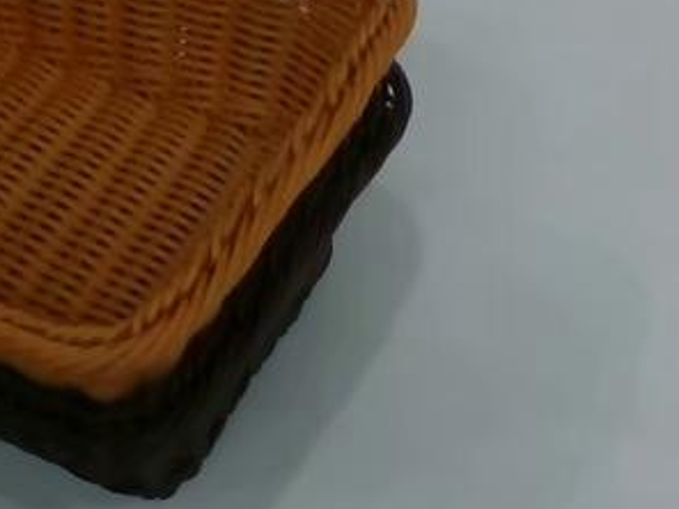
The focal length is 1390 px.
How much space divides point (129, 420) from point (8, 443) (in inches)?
4.49

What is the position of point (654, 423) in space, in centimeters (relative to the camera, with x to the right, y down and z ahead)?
(11.9, 6.4, 53.8)

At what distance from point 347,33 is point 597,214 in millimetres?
151

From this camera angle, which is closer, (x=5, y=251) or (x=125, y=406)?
(x=125, y=406)

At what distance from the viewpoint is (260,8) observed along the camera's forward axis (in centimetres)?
52.4

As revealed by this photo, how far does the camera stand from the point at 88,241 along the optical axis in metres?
0.54

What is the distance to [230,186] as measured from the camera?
55.1 centimetres

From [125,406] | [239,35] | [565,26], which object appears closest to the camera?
[125,406]

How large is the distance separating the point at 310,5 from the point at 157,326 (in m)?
0.16

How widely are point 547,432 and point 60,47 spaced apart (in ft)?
0.83

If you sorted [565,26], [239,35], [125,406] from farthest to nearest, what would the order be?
[565,26]
[239,35]
[125,406]

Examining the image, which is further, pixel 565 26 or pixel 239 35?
pixel 565 26

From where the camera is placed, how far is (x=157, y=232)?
54.0 centimetres

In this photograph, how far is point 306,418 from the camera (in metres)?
0.54

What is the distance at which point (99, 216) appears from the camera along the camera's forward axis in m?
0.55

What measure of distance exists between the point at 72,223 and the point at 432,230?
0.15m

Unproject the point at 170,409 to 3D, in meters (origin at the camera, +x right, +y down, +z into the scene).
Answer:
(-0.055, 0.050, 0.448)

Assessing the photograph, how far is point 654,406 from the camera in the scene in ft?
1.78

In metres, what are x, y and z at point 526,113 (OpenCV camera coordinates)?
(0.082, -0.062, 0.627)

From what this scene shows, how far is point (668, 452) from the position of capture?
0.53 meters

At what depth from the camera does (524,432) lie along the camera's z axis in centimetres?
53.6

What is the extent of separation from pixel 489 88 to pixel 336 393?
0.17 m
